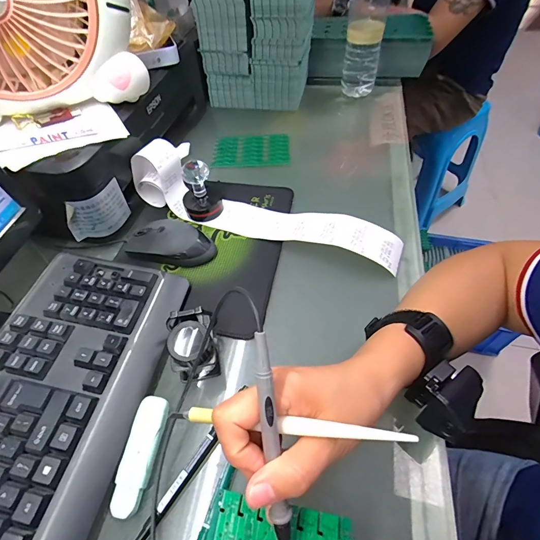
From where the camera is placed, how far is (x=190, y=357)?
297 millimetres

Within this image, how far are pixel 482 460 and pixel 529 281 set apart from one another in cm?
32.9

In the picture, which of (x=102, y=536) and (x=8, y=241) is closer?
(x=102, y=536)

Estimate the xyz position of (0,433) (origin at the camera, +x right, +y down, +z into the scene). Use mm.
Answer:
(-221, 134, 272)

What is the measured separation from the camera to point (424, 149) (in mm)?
1190

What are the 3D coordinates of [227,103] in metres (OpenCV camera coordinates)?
(-0.086, -0.329, 0.667)

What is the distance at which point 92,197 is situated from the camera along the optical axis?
40.0cm

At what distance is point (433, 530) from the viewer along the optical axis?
10.29 inches

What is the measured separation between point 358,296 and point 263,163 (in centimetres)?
28.6

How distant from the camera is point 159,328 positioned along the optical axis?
0.35m

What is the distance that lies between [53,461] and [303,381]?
0.22 m

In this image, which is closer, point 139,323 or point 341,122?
point 139,323

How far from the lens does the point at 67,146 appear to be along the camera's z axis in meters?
0.38

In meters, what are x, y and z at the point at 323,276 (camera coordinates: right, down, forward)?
(0.061, 0.008, 0.397)

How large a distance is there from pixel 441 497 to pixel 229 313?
0.792 feet

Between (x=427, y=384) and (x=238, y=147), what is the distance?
1.517 feet

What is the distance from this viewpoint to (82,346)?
32.4cm

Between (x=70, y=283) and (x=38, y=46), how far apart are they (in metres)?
0.26

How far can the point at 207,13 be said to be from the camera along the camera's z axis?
21.94 inches

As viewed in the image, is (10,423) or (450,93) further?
(450,93)

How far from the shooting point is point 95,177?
39.1cm

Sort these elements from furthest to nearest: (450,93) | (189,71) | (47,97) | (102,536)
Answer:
(450,93), (189,71), (47,97), (102,536)

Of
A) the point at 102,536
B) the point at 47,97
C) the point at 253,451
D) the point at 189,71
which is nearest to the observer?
the point at 253,451
